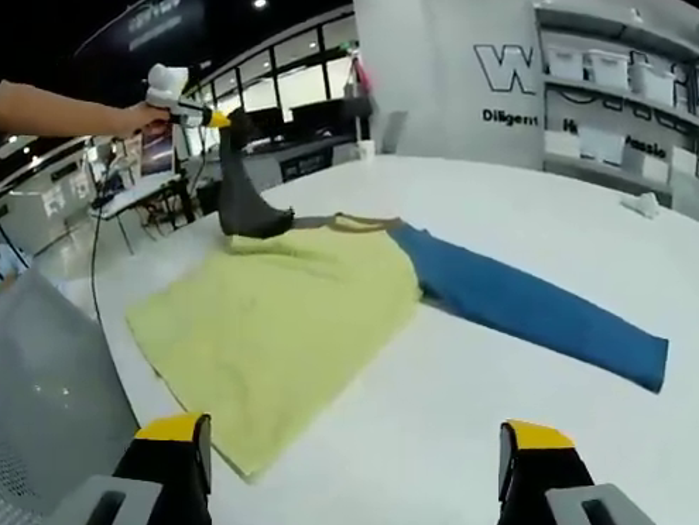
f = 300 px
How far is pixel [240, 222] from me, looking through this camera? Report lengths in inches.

20.6 in

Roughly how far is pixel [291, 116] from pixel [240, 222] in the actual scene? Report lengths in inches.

166.7 in

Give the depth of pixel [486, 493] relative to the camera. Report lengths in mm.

129 mm

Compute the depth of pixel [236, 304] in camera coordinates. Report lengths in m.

0.348 m

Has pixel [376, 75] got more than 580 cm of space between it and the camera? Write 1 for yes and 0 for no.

0

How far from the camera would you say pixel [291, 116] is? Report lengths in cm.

410.3 cm

